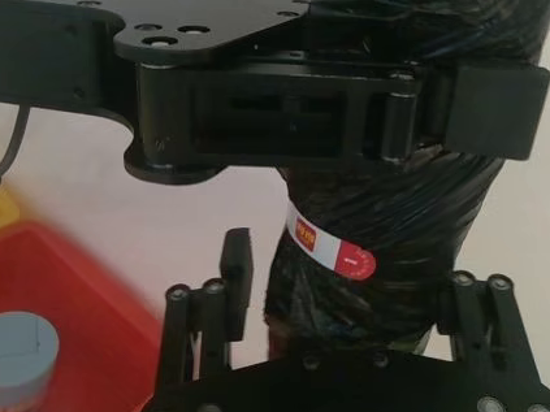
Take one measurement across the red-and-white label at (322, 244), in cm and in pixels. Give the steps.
Physical size ≈ 2.8 cm
Edges: (286, 222), (371, 274)
Size in the image = √((371 - 286)² + (274 - 222)²) = 100 px
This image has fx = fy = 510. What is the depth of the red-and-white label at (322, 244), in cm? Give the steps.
Distance from the camera = focal length × physical size / size in the image = 510 × 2.8 / 100 = 14.3 cm
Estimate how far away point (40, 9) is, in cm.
10.2
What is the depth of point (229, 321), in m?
0.14
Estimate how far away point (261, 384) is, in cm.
10.5
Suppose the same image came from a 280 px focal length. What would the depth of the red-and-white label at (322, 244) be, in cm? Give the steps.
Distance from the camera = focal length × physical size / size in the image = 280 × 2.8 / 100 = 7.8 cm
